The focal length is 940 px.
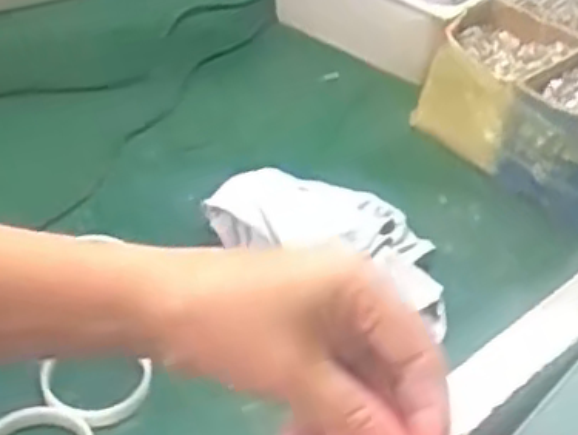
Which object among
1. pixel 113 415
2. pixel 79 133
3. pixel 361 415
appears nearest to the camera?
pixel 361 415

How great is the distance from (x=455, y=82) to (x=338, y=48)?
0.203 m

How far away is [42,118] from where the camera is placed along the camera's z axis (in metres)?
1.060

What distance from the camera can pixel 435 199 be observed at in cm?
106.3

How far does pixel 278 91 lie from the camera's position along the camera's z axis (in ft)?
3.663

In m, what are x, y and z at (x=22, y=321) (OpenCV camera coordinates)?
(-0.093, 0.036, 0.327)

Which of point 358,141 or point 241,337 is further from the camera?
point 358,141

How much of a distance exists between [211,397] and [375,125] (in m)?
0.447

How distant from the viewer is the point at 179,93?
1105 millimetres

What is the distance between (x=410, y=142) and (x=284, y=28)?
0.229 metres

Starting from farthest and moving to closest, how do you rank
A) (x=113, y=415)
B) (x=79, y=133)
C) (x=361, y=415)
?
(x=79, y=133)
(x=113, y=415)
(x=361, y=415)

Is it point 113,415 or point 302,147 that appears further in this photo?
point 302,147

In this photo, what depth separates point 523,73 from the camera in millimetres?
1000

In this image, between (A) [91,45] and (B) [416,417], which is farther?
(A) [91,45]

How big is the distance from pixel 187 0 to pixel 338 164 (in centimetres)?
32.1

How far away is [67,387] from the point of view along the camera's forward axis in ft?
2.293

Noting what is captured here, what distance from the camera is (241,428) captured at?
72.1 cm

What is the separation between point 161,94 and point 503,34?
395mm

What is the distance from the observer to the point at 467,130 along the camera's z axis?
3.332 ft

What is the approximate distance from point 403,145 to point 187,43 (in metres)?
0.285

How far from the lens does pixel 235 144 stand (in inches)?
42.07

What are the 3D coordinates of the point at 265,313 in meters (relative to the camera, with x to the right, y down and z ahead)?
(-0.007, 0.031, 0.306)

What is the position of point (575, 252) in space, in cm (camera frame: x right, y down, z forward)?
(28.1, 3.4, 92.2)
